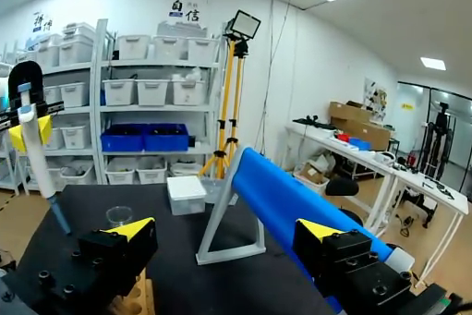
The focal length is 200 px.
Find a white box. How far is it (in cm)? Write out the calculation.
Position in the image: (187, 191)
Edge pixels: (169, 196), (206, 193)
Apparent size = √((206 − 169)² + (196 − 193)²) = 37 px
True size ≈ 10.6 cm
Distance from the camera = focal length × true size ÷ apparent size = 200 × 10.6 ÷ 37 = 57.3 cm
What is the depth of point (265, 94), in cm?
252.7
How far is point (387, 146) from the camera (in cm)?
263.5
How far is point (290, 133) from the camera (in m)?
2.57
